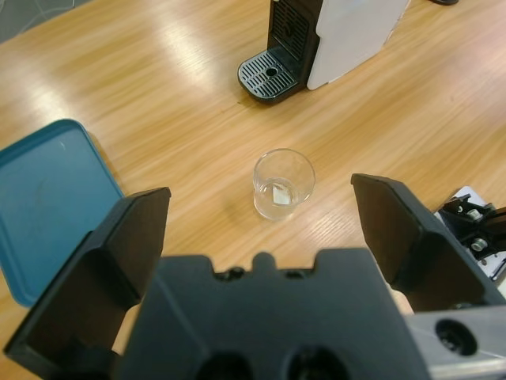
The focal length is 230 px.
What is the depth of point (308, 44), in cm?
31.4
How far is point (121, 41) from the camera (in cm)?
41.4
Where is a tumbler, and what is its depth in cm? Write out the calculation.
Location: (284, 184)
Edges: (284, 149), (284, 218)
Size in pixels = 218 - 149 = 69 px
Physical size: about 9.4 cm
Distance from the camera = focal length * physical size / size in pixels = 230 * 9.4 / 69 = 31.3 cm
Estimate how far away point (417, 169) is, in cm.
37.1
